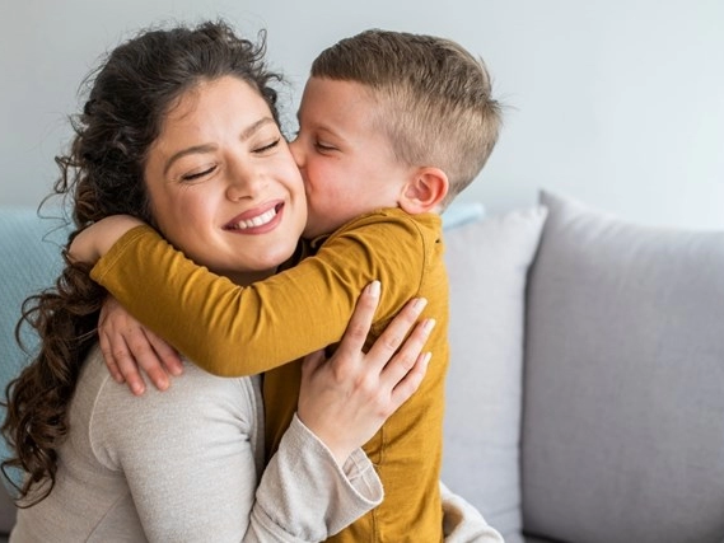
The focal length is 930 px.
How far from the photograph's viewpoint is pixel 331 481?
1225mm

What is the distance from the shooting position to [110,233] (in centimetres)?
125

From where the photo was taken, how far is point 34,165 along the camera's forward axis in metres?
2.35

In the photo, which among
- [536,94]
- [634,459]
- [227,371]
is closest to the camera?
[227,371]

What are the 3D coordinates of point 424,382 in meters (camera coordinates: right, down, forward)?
(0.09, 0.16, 1.35)

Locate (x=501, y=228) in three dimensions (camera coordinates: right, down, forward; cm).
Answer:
(32, -10, 213)

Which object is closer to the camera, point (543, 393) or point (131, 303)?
point (131, 303)

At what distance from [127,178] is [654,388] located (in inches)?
45.9

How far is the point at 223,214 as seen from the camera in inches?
48.7

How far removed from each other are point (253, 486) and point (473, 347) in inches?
36.1

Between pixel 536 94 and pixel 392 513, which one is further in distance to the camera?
pixel 536 94

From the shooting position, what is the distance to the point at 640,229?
2094mm

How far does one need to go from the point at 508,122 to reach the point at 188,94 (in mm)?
1261

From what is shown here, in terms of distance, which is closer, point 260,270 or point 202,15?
point 260,270

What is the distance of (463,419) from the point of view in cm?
203

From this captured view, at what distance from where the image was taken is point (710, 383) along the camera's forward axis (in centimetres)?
186

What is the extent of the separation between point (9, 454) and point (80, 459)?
0.77m

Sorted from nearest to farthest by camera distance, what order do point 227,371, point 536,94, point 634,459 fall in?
point 227,371, point 634,459, point 536,94

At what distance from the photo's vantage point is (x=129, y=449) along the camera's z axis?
115cm

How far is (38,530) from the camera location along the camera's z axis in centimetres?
134

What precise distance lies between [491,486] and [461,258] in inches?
19.9

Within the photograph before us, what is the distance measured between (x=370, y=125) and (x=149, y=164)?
331mm

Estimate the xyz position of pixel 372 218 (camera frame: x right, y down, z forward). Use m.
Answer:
(0.01, -0.08, 1.31)
